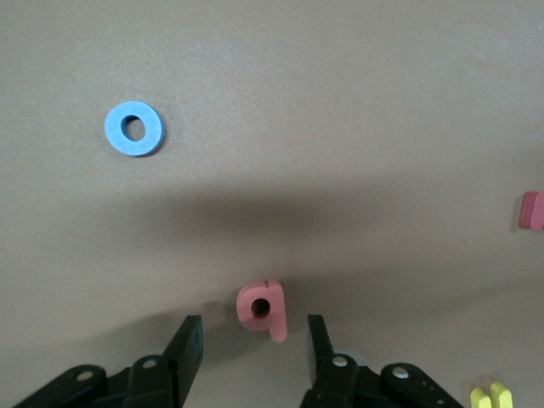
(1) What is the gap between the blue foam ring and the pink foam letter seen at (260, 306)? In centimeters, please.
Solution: Approx. 8 centimetres
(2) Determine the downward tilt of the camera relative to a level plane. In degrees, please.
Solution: Approx. 78 degrees
